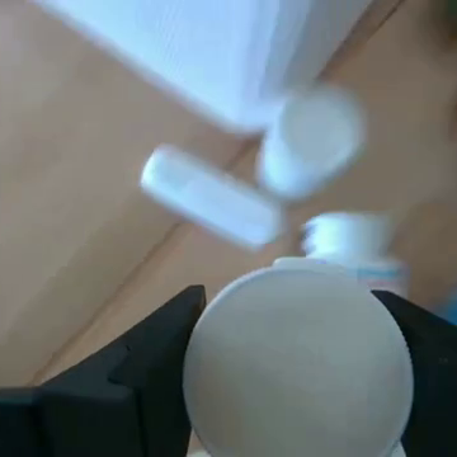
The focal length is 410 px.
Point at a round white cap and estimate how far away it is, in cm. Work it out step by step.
Pixel: (297, 362)
Edge pixels: (185, 362), (410, 362)
Apparent span = 410 - 185 = 225 px
True span ≈ 4.4 cm
Depth = focal length × true span / apparent span = 410 × 4.4 / 225 = 8.0 cm
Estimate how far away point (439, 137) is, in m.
0.25
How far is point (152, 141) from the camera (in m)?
0.24
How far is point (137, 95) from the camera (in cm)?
24.5
